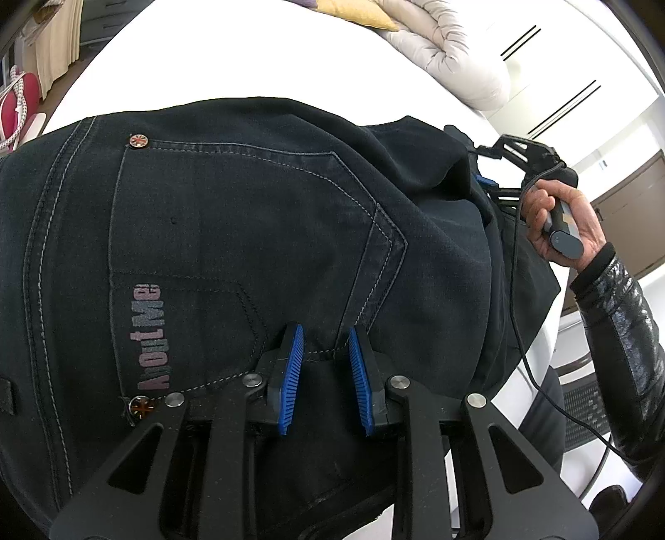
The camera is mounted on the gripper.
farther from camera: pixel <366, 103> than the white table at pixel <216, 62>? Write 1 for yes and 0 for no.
1
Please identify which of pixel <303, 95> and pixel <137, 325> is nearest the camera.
pixel <137, 325>
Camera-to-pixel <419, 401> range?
6.5 centimeters
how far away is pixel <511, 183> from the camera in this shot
60.2 centimeters
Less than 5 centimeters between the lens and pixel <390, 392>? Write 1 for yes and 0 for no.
0
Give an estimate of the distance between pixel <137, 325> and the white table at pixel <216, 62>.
28.5 centimeters
